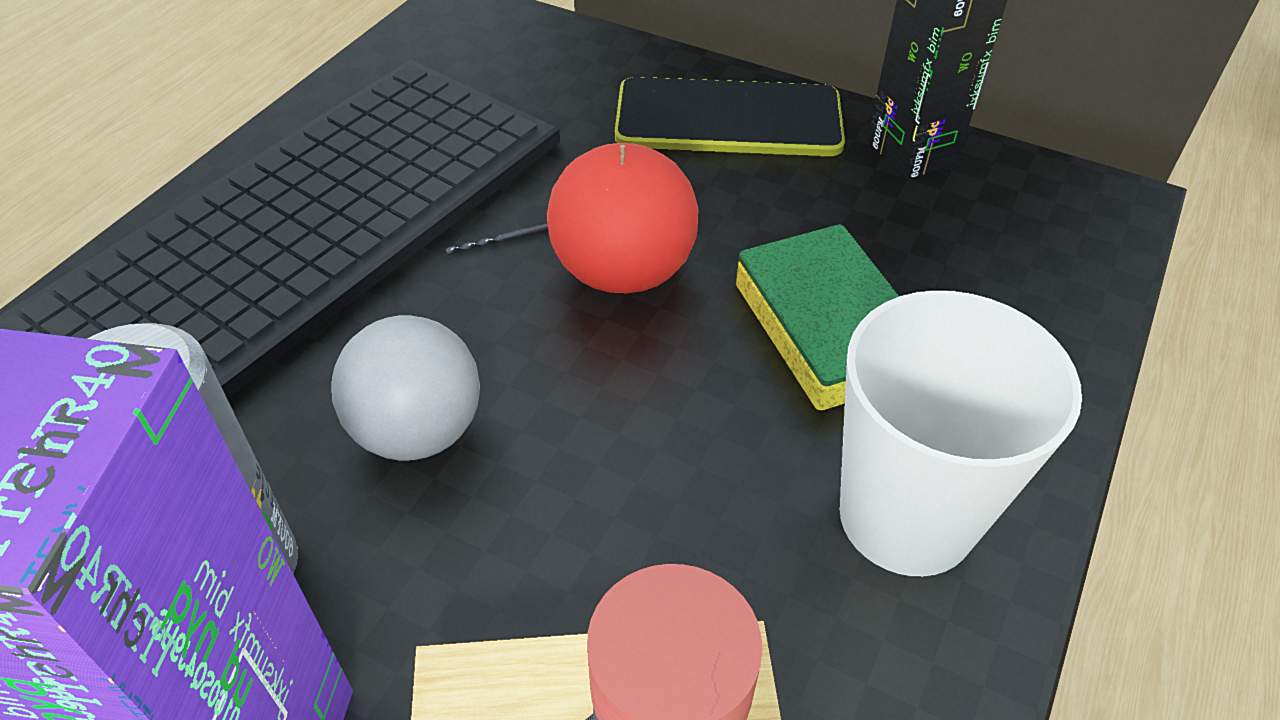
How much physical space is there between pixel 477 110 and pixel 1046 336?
0.385 metres

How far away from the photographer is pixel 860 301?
513mm

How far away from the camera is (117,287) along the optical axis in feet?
1.731

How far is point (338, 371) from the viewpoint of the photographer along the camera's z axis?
443 millimetres

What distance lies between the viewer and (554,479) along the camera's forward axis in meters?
0.470

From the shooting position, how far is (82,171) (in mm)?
1613

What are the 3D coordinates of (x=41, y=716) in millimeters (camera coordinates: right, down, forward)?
(-157, 93, 263)

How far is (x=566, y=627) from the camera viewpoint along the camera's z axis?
0.421m

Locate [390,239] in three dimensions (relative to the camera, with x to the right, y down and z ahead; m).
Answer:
(-0.139, -0.067, 0.558)

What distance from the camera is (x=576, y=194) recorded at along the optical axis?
0.504m

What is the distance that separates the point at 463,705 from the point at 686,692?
0.214 metres

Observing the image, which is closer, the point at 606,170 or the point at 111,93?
the point at 606,170

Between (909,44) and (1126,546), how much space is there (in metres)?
0.832

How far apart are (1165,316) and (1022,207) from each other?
96.4 cm

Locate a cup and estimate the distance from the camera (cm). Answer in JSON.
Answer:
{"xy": [951, 405], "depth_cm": 44.3}

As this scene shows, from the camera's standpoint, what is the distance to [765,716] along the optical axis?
35.4 cm

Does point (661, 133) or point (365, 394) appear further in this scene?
point (661, 133)

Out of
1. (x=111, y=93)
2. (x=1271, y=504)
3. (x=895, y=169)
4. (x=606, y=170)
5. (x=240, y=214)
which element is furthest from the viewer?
(x=111, y=93)
